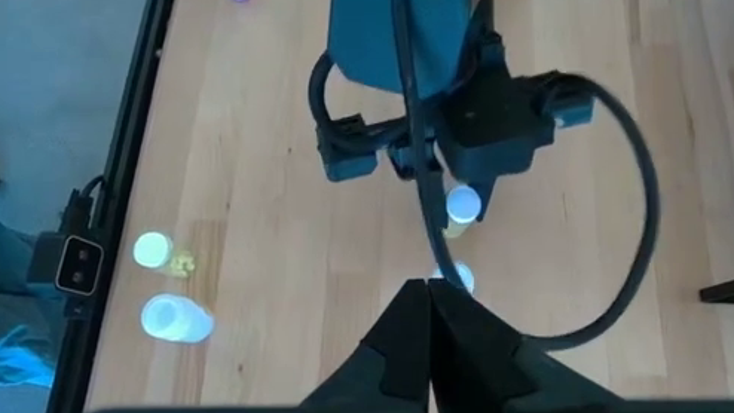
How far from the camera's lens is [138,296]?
1.393 ft

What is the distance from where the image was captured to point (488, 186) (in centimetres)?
35.0

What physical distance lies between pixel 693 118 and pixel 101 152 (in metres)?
1.502

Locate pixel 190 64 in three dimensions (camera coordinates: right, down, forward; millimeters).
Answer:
(-181, -146, 499)

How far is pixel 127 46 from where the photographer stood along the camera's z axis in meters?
1.563

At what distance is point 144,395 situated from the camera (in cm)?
39.6

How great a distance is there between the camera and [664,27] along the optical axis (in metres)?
0.473

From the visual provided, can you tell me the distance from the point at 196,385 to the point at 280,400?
2.82 inches

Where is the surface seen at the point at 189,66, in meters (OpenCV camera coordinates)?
(-0.183, -0.145, 0.498)

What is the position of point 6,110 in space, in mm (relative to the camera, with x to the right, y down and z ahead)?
(-1128, -300, 1521)

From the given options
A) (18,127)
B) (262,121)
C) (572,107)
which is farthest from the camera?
(18,127)

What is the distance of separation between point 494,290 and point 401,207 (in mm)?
109

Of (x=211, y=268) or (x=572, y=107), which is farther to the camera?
(x=211, y=268)

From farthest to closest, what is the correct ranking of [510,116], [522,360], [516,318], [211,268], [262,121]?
[262,121]
[211,268]
[516,318]
[510,116]
[522,360]

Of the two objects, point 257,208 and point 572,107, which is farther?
point 257,208

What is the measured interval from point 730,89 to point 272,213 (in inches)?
18.00

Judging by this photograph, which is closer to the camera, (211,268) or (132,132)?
(211,268)

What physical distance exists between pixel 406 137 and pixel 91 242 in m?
0.291

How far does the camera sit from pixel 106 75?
1536mm

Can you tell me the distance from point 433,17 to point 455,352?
0.158 m

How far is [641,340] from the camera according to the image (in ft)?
1.248

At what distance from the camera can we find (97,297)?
41.8 cm

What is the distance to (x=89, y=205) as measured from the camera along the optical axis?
42.6 cm
